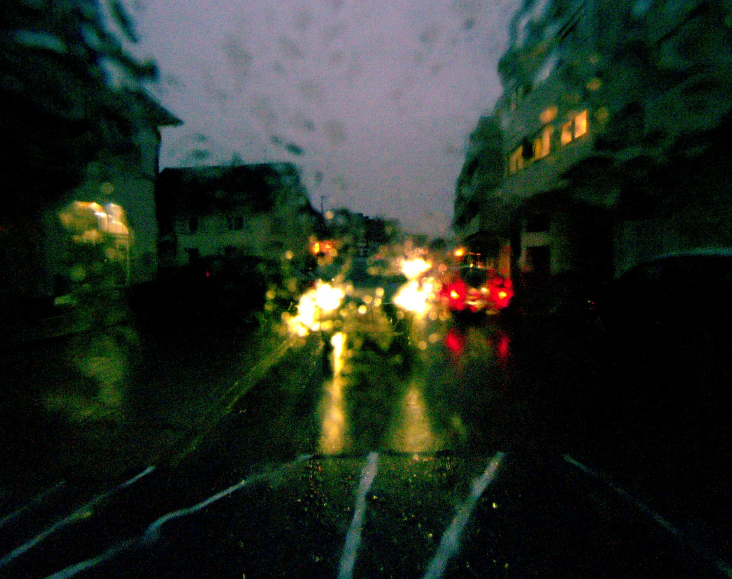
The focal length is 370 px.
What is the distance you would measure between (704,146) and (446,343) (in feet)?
23.4

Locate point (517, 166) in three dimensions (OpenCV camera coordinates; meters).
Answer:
(6.95, -5.58, 16.61)

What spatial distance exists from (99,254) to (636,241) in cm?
1826

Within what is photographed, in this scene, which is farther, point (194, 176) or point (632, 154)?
point (194, 176)

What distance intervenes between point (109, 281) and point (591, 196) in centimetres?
1714

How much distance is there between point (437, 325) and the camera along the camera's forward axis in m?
9.53

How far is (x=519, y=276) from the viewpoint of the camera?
20.1 m

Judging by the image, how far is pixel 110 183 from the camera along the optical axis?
12182mm

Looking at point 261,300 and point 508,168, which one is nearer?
point 261,300

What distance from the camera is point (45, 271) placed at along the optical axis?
32.6 ft

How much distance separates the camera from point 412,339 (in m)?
6.82

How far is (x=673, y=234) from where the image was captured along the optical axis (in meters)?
9.13

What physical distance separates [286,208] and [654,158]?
89.7ft

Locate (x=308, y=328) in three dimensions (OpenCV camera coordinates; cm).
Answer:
(-144, 97, 968)

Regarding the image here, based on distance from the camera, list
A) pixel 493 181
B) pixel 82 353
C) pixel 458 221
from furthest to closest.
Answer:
1. pixel 458 221
2. pixel 493 181
3. pixel 82 353

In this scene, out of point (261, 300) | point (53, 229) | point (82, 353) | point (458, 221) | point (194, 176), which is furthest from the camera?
point (458, 221)

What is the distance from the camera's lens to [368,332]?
6.26m

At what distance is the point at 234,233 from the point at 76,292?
716 inches

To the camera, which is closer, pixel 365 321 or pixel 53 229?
pixel 365 321

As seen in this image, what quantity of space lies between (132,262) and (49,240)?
376 cm

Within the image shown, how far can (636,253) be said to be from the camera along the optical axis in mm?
10460

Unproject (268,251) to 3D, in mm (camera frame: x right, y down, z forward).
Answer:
(-7503, -2966, 29091)

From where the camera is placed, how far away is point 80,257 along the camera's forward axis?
12168mm
